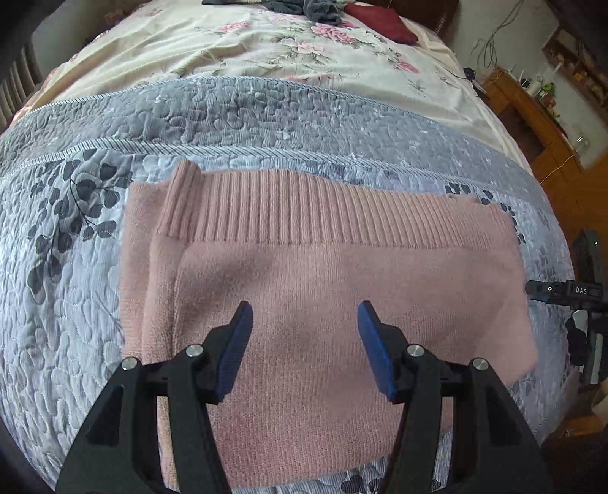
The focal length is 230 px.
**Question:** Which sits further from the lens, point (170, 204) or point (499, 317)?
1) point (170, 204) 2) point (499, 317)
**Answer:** 2

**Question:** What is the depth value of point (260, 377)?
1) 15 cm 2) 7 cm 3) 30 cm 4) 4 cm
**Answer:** 1

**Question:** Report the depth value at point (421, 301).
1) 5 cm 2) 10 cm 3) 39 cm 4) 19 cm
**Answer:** 4

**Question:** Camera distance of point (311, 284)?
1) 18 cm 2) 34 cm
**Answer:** 1

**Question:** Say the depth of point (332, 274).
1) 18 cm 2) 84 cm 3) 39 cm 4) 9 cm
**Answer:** 1

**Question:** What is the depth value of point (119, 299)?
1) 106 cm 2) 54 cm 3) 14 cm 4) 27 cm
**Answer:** 3

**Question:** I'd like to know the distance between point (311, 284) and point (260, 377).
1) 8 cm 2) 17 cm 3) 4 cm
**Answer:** 1

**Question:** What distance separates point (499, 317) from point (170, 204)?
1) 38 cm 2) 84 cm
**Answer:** 1

